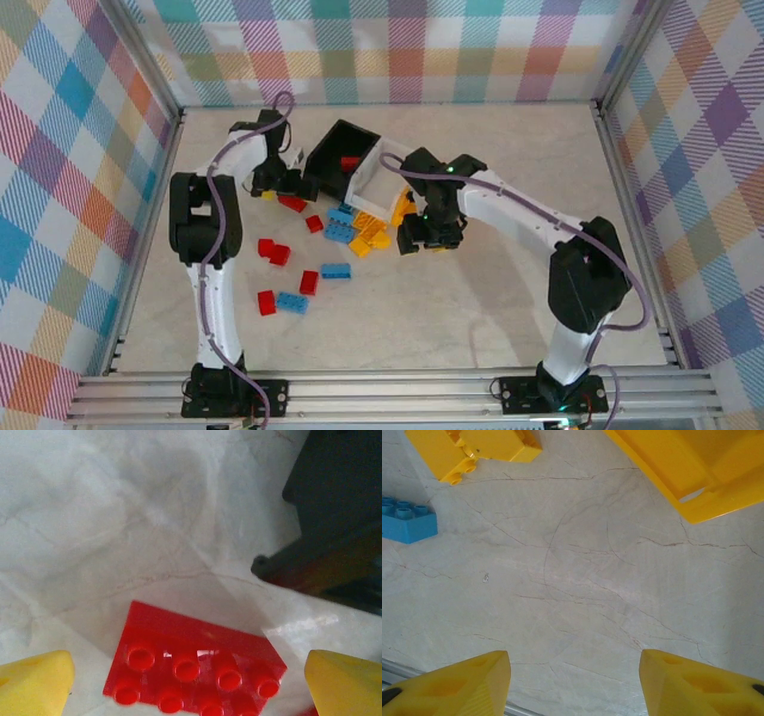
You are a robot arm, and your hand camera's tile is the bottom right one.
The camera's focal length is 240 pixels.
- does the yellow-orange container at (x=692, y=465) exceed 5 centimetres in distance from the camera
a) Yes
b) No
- a)
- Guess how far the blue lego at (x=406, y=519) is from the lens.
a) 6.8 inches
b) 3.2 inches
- a)
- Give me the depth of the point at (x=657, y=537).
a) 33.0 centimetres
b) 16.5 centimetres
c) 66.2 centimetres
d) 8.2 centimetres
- b)
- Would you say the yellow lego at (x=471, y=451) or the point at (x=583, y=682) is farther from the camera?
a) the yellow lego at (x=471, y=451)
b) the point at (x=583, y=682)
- b)
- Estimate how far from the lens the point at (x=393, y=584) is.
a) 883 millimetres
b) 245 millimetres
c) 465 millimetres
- b)
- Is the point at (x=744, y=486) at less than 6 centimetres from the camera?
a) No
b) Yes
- a)
